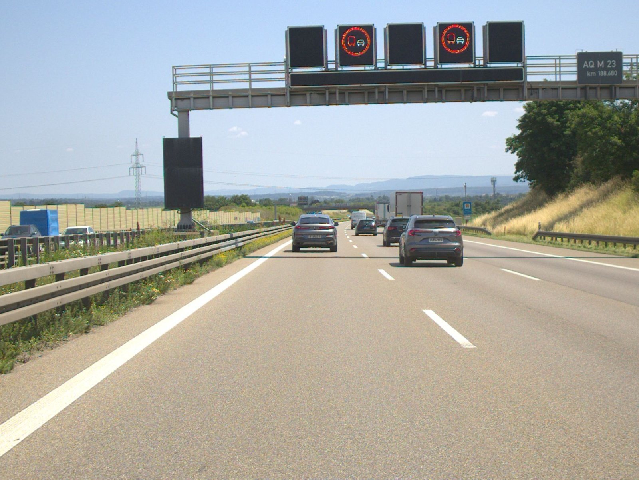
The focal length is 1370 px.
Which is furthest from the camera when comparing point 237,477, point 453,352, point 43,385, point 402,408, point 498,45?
point 498,45

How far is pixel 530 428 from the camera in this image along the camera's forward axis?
980cm

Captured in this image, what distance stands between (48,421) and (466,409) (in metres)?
3.24

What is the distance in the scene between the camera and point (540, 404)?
11006 mm

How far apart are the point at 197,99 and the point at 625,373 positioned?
41.2 metres

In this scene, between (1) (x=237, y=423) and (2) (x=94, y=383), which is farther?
(2) (x=94, y=383)

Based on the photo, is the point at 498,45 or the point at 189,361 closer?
the point at 189,361

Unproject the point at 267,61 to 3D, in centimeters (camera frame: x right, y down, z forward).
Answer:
(-203, -691, 5338)

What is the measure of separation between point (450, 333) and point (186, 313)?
4.79 metres

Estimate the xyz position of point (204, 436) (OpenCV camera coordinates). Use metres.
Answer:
(-0.79, 1.33, 9.35)

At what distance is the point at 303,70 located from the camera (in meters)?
52.3

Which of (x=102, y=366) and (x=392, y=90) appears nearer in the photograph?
(x=102, y=366)

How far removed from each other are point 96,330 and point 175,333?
3.66 feet

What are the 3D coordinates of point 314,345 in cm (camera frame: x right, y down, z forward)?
(-5, 121, 1586)

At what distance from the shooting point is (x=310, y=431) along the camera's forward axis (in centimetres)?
965

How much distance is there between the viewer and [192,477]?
793cm

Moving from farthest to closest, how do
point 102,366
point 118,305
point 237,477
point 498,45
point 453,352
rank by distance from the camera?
point 498,45 → point 118,305 → point 453,352 → point 102,366 → point 237,477

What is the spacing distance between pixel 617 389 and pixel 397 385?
1.93m

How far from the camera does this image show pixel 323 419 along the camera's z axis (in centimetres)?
1023

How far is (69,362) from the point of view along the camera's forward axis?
45.8 ft

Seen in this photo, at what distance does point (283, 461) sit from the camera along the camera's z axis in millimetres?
8389

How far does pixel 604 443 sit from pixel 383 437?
1.49m

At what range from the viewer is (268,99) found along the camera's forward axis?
5309cm
